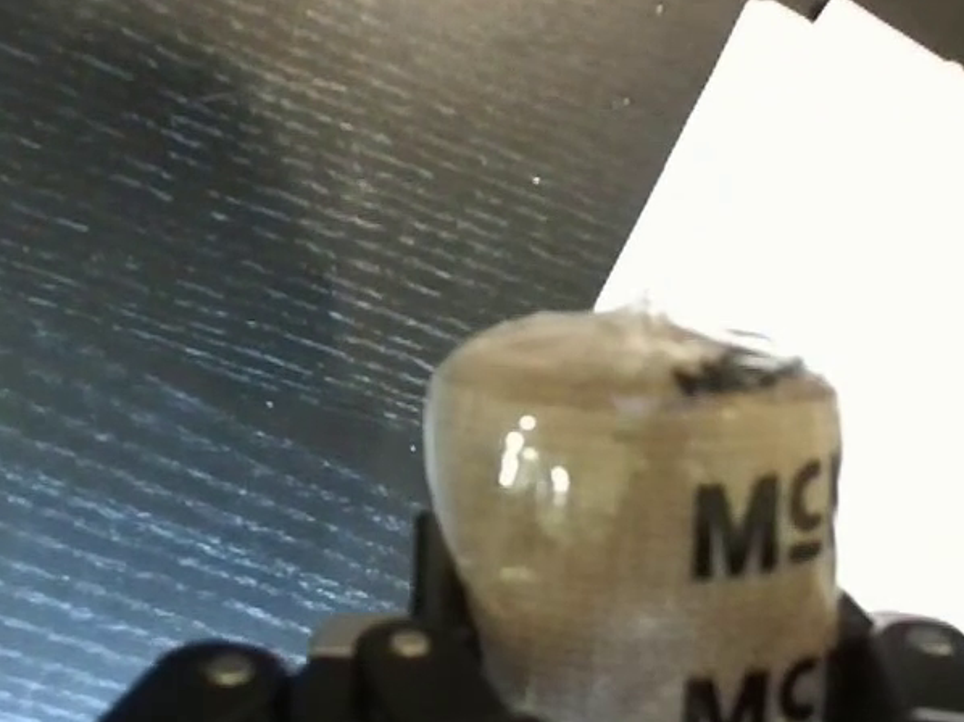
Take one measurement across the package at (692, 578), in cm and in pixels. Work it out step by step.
True size ≈ 4.4 cm
Opposite edges: (456, 581), (835, 577)
Size in pixels = √((835 - 456)² + (581 - 577)²) = 379 px
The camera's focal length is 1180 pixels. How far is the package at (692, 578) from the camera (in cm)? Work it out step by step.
Depth = focal length · true size / size in pixels = 1180 · 4.4 / 379 = 13.7 cm
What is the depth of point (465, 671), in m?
0.121
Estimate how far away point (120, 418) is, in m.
0.270
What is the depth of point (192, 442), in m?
0.277
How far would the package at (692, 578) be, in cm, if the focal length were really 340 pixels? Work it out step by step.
Depth = focal length · true size / size in pixels = 340 · 4.4 / 379 = 3.9 cm
